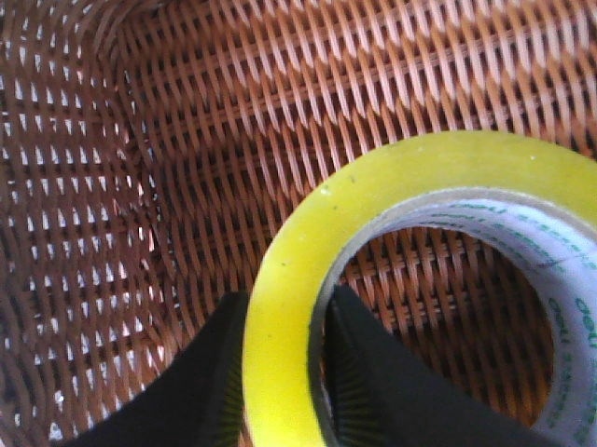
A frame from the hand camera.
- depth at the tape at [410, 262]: 16.6 centimetres.
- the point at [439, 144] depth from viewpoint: 10.5 centimetres.
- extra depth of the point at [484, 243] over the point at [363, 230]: 5.9 centimetres.
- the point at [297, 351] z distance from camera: 9.7 centimetres.
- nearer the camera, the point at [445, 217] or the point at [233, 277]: The point at [445, 217].
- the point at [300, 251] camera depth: 10.1 centimetres.
